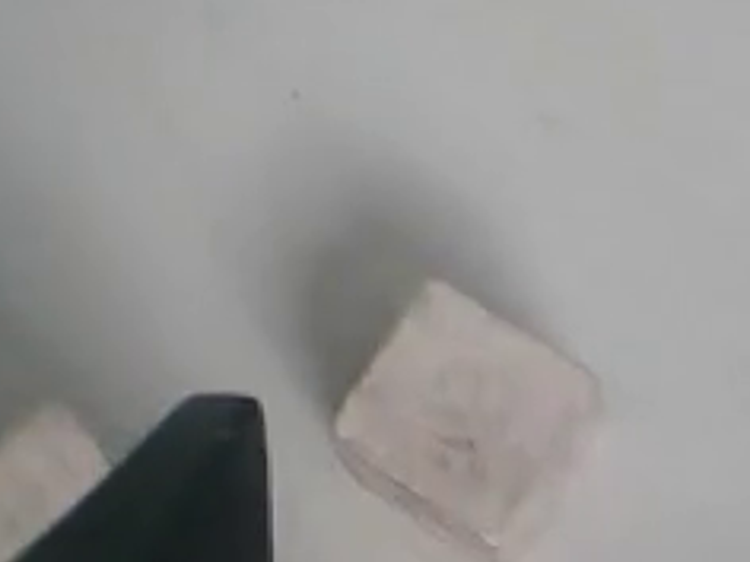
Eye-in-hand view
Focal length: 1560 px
In this image, the depth of the smallest cube at (x=465, y=423) is roughly 12.0 inches.
Width-wise, the smallest cube at (x=465, y=423) comes in at 1.7 inches.
